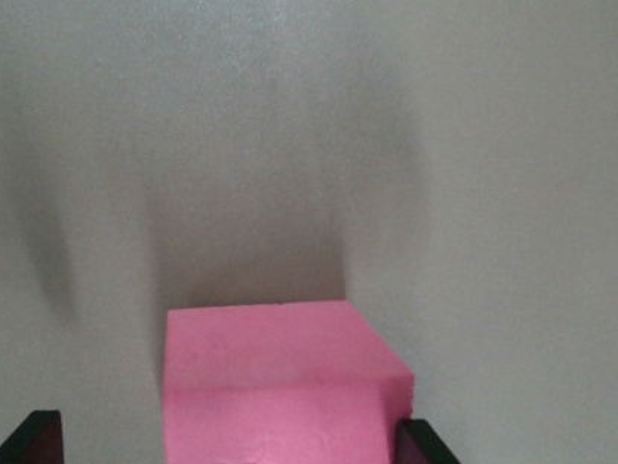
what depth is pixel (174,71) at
approx. 6.9 in

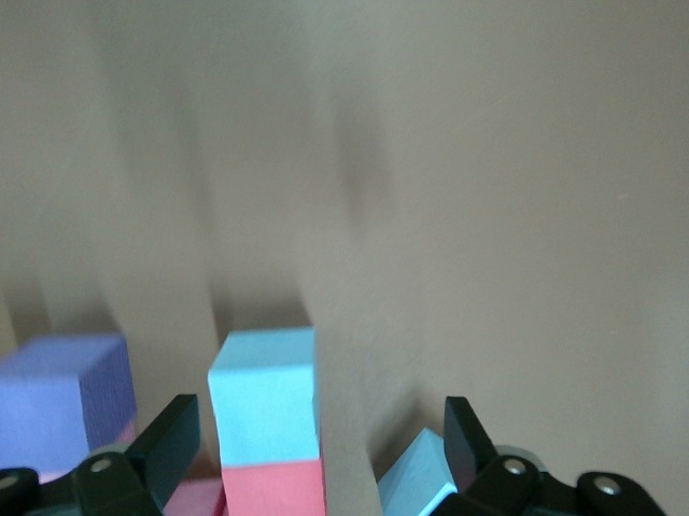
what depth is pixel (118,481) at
approx. 3.8 in

